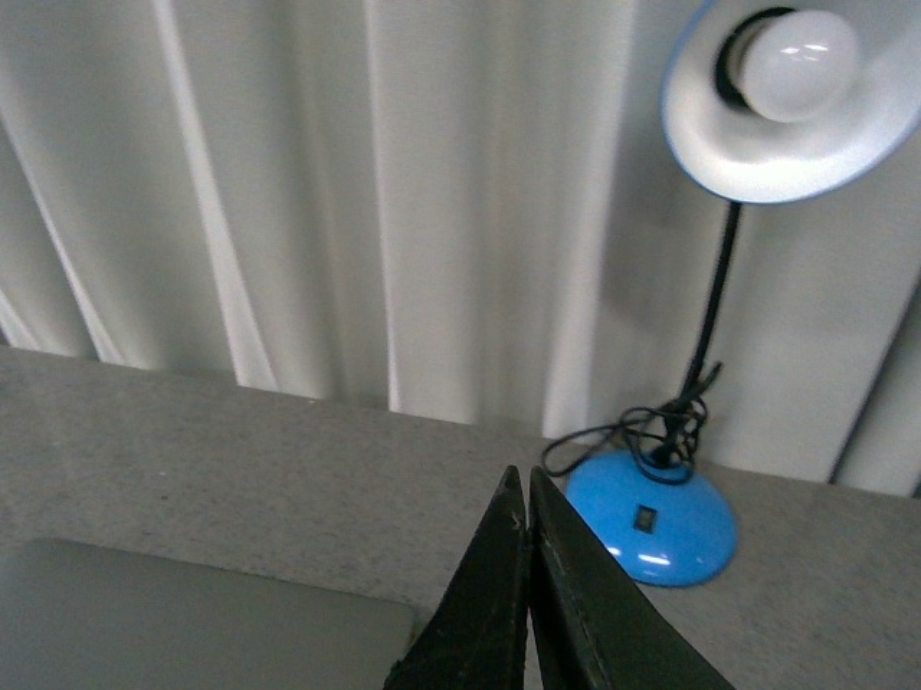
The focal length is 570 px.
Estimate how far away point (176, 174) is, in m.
0.53
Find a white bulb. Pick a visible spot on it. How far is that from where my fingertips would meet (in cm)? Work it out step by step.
Where the fingertips would meet: at (505, 480), depth: about 10.0 cm
White bulb: at (793, 65), depth: about 26.0 cm
Forward = object depth - fingertip depth = 26.0 - 10.0 = 16.0 cm
Right of the fingertips: about 14.5 cm
Down from the fingertips: about -15.4 cm
Distance = sqrt(forward^2 + right^2 + down^2) = sqrt(16.0^2 + 14.5^2 + (-15.4)^2) = 26.5 cm
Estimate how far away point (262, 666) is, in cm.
35.9
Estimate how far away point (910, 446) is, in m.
0.48
